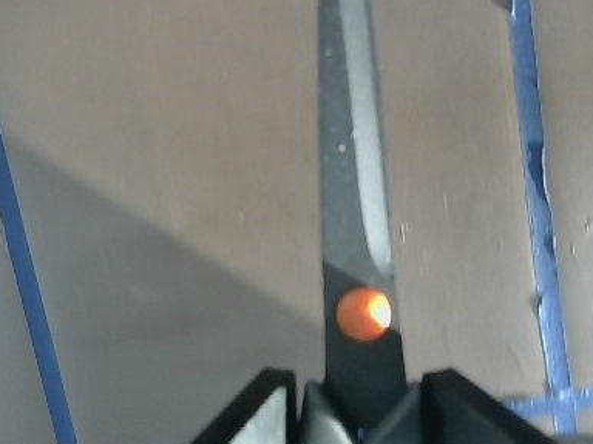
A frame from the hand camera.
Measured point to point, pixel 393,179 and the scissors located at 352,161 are 0.17 metres apart.
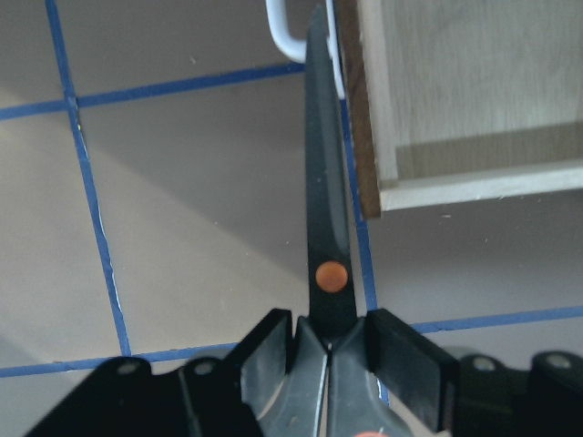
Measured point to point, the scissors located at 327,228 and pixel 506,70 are 0.16 metres apart.
